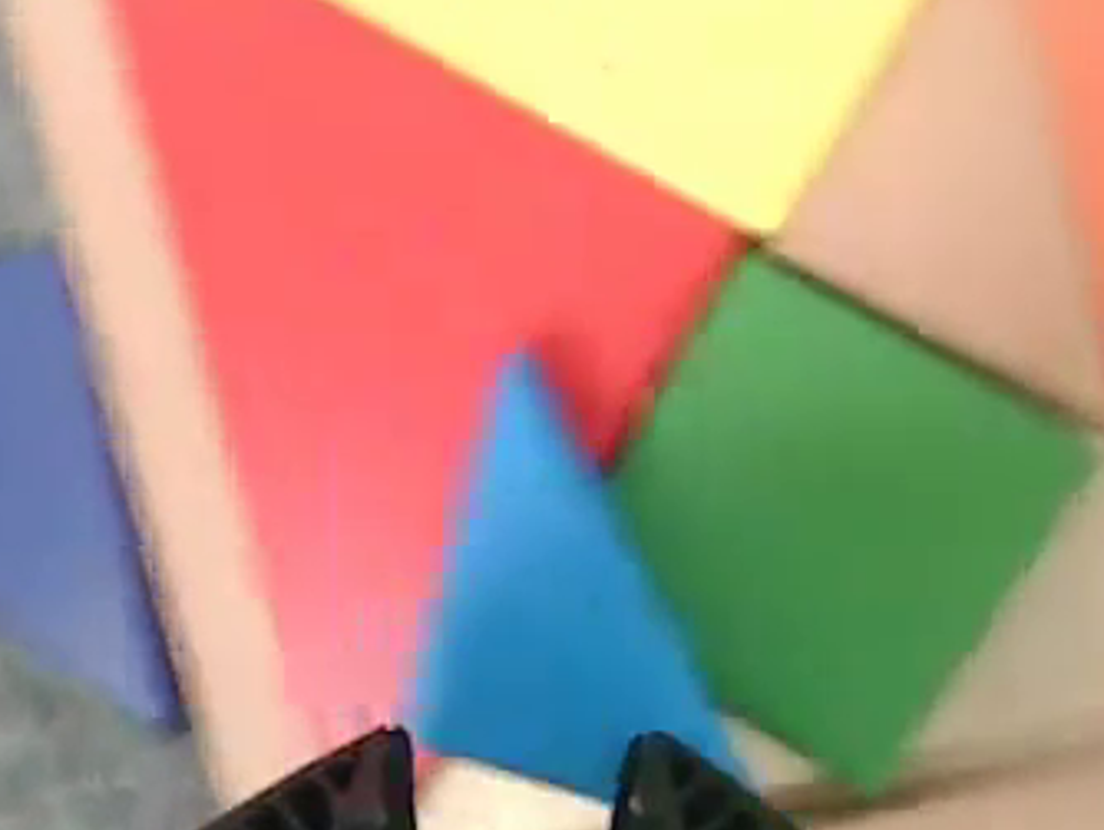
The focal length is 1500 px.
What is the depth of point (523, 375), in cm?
13.6
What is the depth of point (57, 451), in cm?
14.8
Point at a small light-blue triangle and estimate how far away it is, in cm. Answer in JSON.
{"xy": [550, 663], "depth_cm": 13.0}
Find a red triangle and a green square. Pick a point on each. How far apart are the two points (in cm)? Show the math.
Red triangle: at (388, 233), depth ~ 14.1 cm
Green square: at (837, 494), depth ~ 13.5 cm
Offset in the image plane ~ 4.8 cm
Depth offset = 14.1 - 13.5 = 0.6 cm
Total distance = sqrt(offset in the image plane**2 + depth offset**2) = sqrt(4.8**2 + 0.6**2) = 4.8 cm
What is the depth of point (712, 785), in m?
0.115
